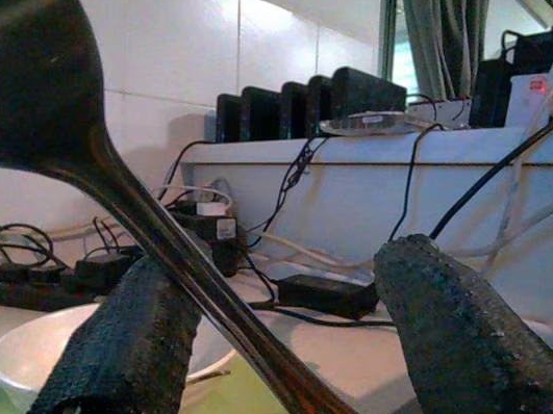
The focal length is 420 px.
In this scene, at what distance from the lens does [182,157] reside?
0.872 metres

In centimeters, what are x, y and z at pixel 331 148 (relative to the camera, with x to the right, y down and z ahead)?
(7.7, -8.1, 58.5)

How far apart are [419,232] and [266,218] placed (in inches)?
11.26

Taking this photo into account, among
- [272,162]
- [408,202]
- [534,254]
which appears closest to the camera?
[534,254]

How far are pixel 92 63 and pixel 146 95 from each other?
2.627ft

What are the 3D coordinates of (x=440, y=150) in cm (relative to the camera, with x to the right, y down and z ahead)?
(18.4, -6.3, 47.1)

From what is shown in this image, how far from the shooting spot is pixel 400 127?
1.577 feet

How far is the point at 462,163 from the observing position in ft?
1.489

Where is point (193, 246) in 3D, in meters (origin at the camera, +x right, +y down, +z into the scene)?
(-0.017, 0.008, 0.087)

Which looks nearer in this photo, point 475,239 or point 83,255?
point 475,239

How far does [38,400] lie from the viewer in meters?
0.060

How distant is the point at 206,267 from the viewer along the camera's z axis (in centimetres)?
8.5

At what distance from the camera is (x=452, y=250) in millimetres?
464

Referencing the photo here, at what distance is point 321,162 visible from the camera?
0.601m

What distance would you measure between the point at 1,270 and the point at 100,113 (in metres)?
0.594

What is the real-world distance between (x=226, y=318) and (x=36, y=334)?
292 mm

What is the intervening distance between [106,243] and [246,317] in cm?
76.5

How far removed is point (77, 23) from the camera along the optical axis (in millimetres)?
82

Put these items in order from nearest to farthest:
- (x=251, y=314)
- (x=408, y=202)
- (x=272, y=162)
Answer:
(x=251, y=314)
(x=408, y=202)
(x=272, y=162)

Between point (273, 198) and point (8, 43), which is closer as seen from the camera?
point (8, 43)

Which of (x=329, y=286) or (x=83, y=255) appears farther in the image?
(x=83, y=255)

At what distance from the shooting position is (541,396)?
0.190 ft

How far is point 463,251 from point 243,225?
403 mm
